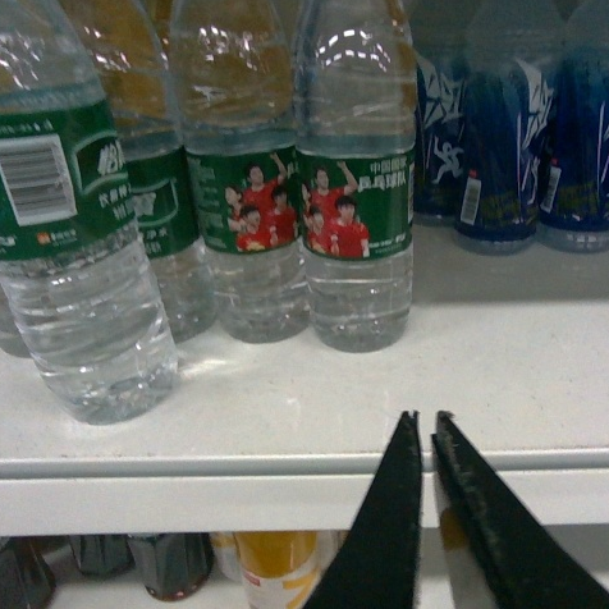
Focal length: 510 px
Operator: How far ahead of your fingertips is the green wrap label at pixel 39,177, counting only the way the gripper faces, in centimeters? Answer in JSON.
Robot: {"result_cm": 10.7}
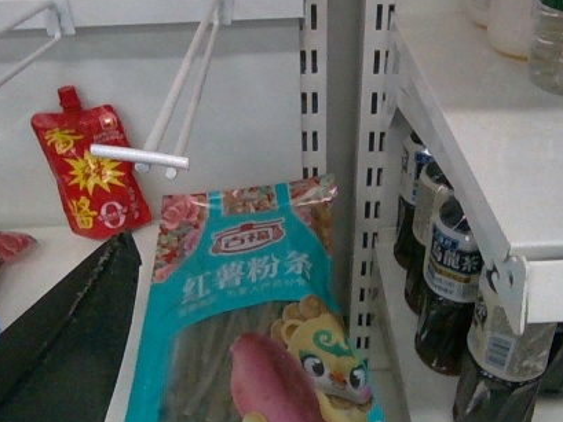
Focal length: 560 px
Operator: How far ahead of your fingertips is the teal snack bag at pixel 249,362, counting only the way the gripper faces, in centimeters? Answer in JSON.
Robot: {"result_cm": 19.9}
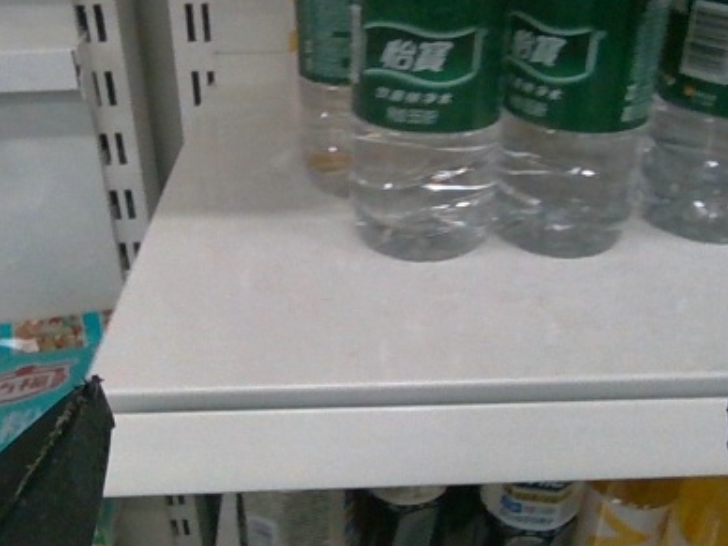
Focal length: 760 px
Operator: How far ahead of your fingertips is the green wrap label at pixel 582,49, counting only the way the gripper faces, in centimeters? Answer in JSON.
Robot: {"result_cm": 20.9}
